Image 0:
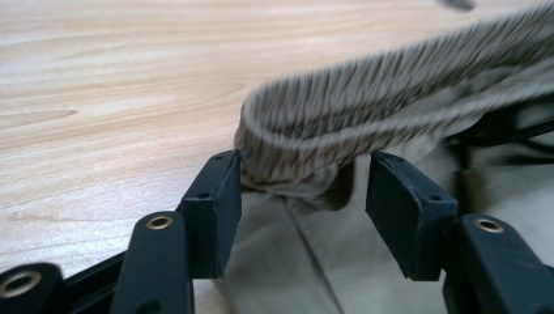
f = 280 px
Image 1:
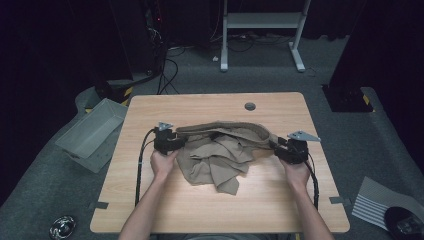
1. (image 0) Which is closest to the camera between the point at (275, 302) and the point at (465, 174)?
The point at (275, 302).
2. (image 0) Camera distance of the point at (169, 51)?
19.7 cm.
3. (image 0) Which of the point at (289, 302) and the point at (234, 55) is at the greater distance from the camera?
The point at (234, 55).
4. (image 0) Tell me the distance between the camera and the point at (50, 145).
14.4 cm.
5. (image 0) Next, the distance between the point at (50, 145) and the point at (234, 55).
12.6 cm.
